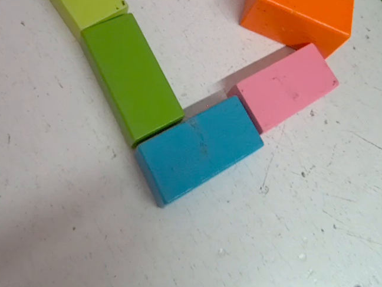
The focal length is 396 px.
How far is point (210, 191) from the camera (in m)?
0.201
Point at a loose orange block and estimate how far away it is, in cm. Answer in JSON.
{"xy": [297, 7], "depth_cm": 22.5}
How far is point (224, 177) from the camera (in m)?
0.206
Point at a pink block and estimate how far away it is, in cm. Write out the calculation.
Pixel: (285, 85)
Edge pixels: (271, 65), (300, 110)
Span in the image = sqrt((300 - 271)^2 + (110 - 65)^2) = 54 px
Real span: about 2.8 cm
Depth = focal length * real span / span in the image = 396 * 2.8 / 54 = 20.5 cm
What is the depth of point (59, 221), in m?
0.179
